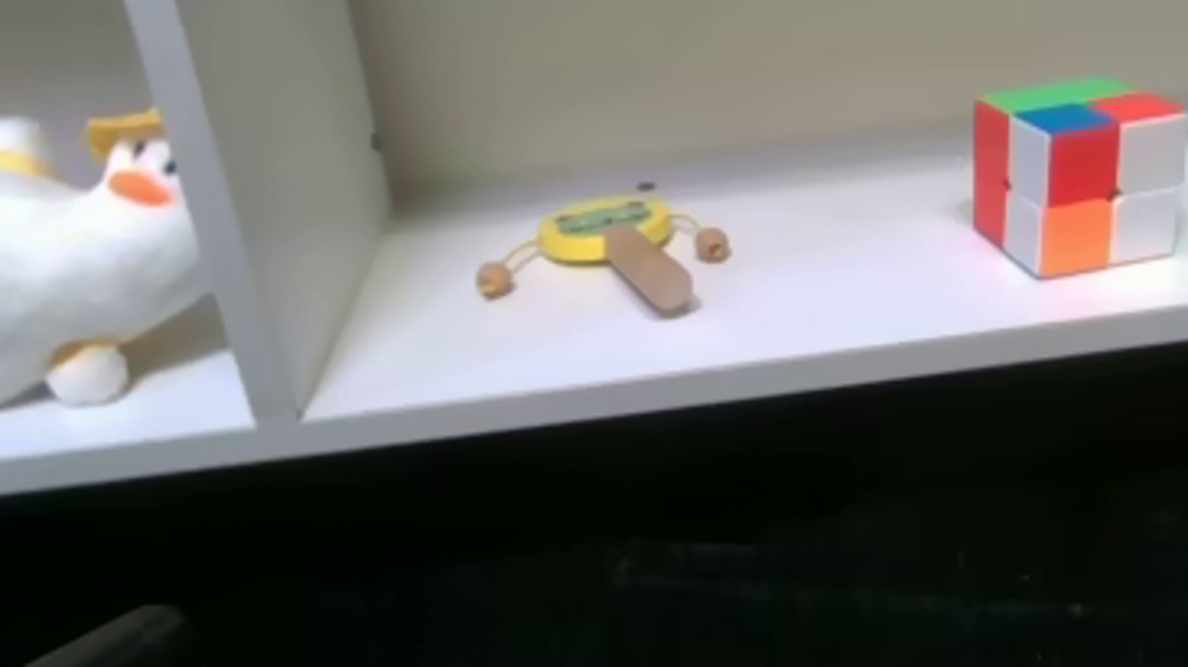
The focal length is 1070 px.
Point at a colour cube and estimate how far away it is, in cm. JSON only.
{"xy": [1082, 141], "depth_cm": 32.9}
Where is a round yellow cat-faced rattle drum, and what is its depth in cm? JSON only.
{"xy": [610, 232], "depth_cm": 40.5}
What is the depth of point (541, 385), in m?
0.320
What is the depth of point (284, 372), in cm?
31.2
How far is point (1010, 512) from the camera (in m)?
0.391
